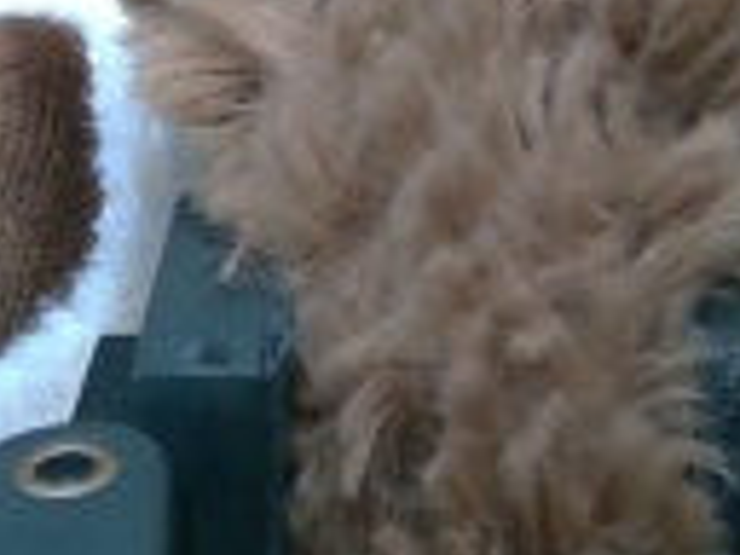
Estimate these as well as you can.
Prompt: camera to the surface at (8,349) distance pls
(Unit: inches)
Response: around 3.8 inches

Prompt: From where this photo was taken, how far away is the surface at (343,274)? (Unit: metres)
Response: around 0.082 metres

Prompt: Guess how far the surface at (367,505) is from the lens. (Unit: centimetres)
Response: around 8.1 centimetres

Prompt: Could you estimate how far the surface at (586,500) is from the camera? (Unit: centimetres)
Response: around 7.9 centimetres

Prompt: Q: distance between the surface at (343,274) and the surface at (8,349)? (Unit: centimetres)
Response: around 3.1 centimetres

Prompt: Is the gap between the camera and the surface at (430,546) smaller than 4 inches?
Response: yes

